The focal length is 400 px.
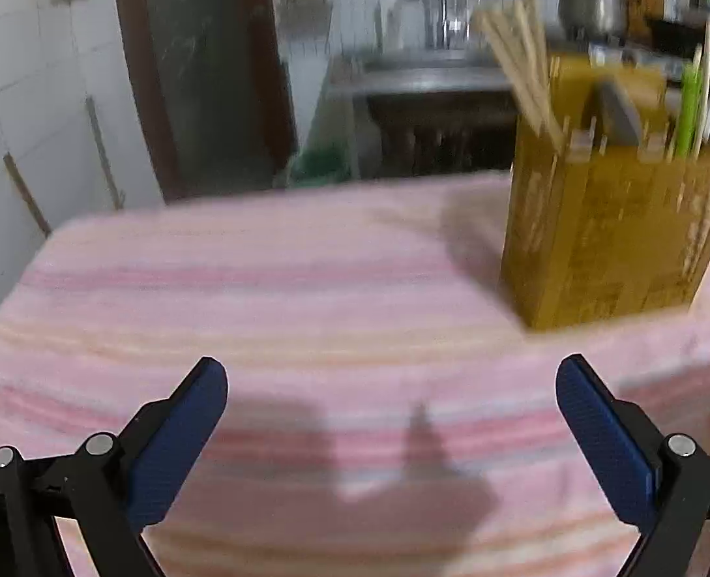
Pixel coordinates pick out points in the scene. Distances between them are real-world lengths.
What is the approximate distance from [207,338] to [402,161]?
1019 mm

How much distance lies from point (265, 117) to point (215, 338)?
4.527 ft

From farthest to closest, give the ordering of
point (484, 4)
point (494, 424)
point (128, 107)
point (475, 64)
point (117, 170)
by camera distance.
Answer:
1. point (117, 170)
2. point (128, 107)
3. point (484, 4)
4. point (475, 64)
5. point (494, 424)

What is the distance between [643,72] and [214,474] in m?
0.38

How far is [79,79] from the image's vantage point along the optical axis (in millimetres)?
1196

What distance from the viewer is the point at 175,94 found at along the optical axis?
4.400ft

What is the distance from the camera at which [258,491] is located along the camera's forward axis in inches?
7.34

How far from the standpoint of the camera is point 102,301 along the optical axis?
30.6 centimetres

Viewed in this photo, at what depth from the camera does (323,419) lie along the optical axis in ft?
0.71

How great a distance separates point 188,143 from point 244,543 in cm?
162.8

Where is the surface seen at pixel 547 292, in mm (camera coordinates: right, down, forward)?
(118, 4, 227)

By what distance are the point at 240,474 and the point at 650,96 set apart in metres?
0.36

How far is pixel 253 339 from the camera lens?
266mm

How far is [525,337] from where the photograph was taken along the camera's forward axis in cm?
24.5

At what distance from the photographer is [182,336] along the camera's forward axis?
10.73 inches

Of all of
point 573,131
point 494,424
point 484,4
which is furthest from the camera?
point 484,4

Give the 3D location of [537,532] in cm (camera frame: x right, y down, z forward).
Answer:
(8.3, 12.0, 15.3)

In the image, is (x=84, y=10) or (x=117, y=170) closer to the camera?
(x=84, y=10)

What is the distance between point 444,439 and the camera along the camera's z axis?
201 mm

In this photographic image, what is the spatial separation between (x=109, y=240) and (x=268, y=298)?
22.9cm

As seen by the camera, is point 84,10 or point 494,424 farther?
point 84,10

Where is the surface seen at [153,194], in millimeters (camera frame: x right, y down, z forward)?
(-916, -398, 1621)

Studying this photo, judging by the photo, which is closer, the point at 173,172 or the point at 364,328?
the point at 364,328
